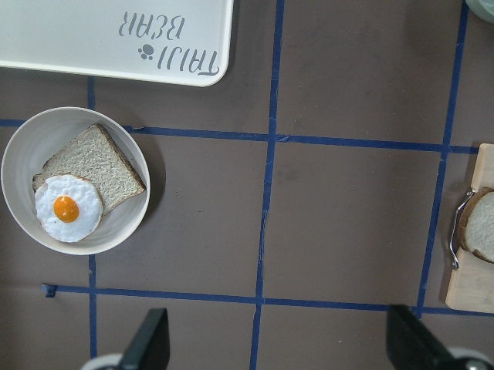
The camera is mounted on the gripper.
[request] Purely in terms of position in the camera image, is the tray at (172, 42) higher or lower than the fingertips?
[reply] higher
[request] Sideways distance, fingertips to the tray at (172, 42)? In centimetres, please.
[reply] left: 11.2
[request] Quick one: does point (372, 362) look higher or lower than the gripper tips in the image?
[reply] lower
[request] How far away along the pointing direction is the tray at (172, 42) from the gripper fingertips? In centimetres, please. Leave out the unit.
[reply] 33.0
